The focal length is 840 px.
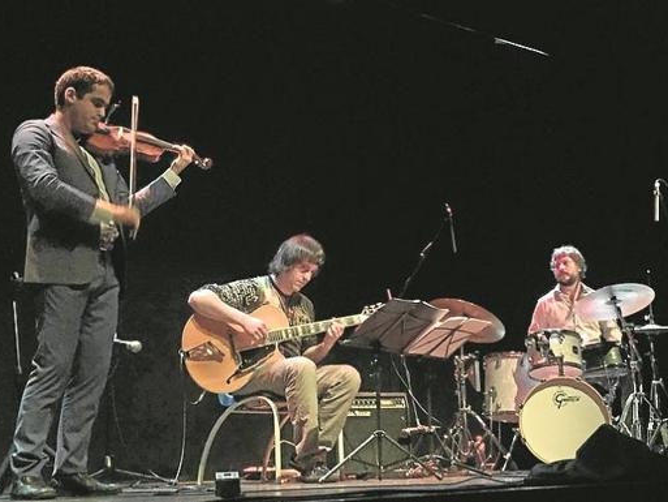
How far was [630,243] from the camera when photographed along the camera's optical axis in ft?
23.7

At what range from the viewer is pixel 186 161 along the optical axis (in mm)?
3801

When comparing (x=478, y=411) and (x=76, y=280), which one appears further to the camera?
(x=478, y=411)

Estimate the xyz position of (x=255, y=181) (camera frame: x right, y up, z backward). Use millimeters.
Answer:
(-541, 478, -5798)

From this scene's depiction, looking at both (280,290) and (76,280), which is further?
(280,290)

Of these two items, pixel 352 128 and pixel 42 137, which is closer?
pixel 42 137

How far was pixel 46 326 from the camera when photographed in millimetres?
3175

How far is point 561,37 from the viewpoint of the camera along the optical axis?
21.3 feet

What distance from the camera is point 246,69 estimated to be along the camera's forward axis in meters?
5.84

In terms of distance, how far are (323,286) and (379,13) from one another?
2083mm

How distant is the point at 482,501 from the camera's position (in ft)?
9.95

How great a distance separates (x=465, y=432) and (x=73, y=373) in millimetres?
3014

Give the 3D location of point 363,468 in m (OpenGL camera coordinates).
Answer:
(0.18, -1.33, -5.10)

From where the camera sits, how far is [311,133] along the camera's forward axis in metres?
6.19

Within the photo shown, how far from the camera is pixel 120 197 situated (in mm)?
3620

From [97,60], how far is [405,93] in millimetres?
2552

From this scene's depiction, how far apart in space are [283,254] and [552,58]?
10.8 ft

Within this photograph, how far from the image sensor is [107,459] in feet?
14.7

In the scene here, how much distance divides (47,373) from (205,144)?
2.72 m

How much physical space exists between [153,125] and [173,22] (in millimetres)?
713

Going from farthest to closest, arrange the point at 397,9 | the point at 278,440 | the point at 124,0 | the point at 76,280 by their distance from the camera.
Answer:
the point at 397,9 → the point at 124,0 → the point at 278,440 → the point at 76,280

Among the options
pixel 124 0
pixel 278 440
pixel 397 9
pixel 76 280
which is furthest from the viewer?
pixel 397 9

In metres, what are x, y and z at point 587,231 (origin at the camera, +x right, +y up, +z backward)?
(2.20, 0.17, -7.21)
